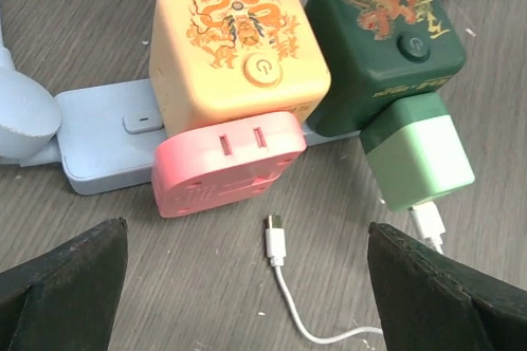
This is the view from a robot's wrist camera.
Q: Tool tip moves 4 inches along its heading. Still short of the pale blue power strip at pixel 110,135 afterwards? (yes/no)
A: no
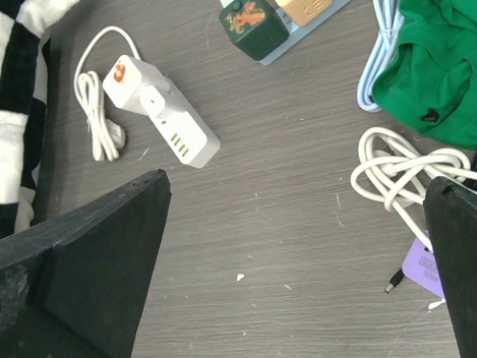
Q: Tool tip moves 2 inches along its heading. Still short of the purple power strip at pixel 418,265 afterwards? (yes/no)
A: yes
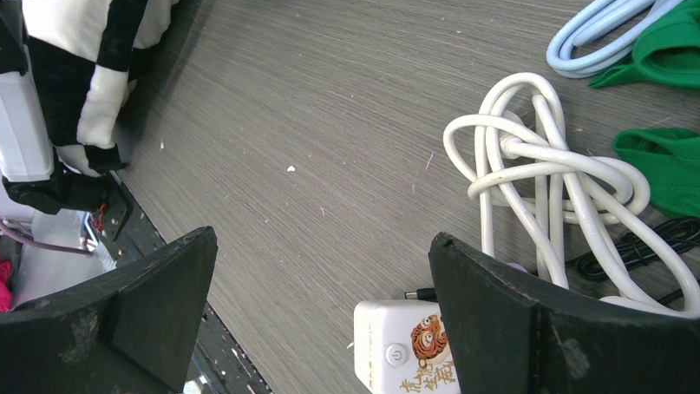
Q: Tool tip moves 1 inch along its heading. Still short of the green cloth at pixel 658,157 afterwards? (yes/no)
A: yes
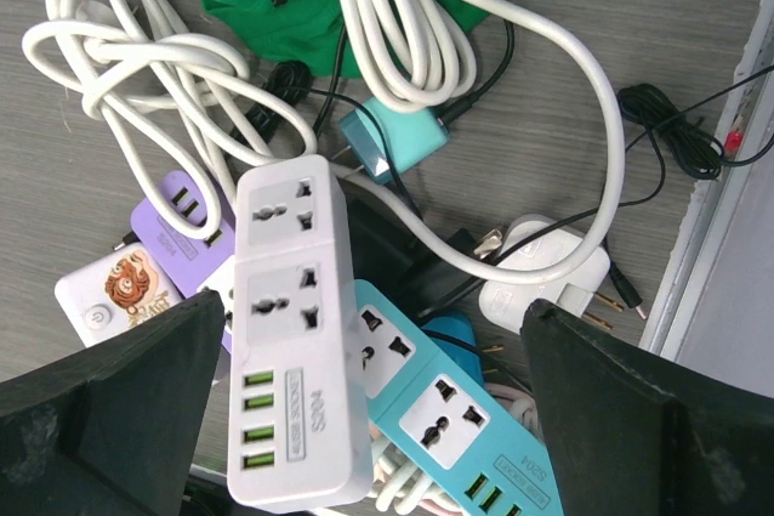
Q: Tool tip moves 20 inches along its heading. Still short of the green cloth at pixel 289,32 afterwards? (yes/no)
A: no
